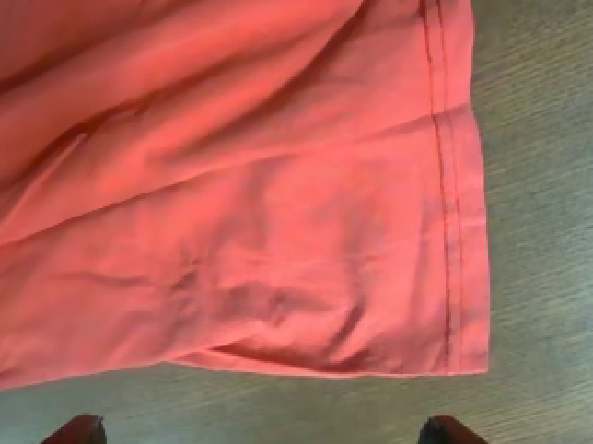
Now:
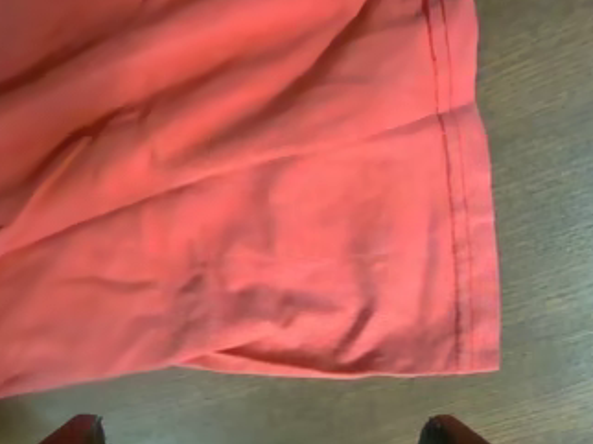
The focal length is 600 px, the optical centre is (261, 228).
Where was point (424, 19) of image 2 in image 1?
[421, 20]
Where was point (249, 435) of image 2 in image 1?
[249, 435]
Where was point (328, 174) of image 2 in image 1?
[328, 174]
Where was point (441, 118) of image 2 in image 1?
[435, 119]
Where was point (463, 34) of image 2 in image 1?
[459, 35]
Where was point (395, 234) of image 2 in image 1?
[394, 235]
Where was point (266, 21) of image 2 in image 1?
[266, 21]
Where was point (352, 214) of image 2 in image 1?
[352, 214]
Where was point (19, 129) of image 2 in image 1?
[20, 130]
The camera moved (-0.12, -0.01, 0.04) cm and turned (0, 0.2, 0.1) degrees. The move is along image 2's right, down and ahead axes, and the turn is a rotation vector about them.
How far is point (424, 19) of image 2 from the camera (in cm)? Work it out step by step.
Match in image 1: (421, 20)
Lens distortion: small
Without the rotation = (421, 20) rotated by (0, -0.2, -0.1) degrees = (418, 20)
Shift in x = 418 - 424 = -6 px, too small to triangulate
Depth by eye ≈ 25.3 cm
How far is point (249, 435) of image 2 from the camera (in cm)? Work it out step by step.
Match in image 1: (249, 435)
Lens distortion: small
Without the rotation = (249, 435) rotated by (0, -0.2, -0.1) degrees = (247, 435)
Shift in x = 247 - 249 = -2 px, too small to triangulate
Depth by eye ≈ 32.4 cm
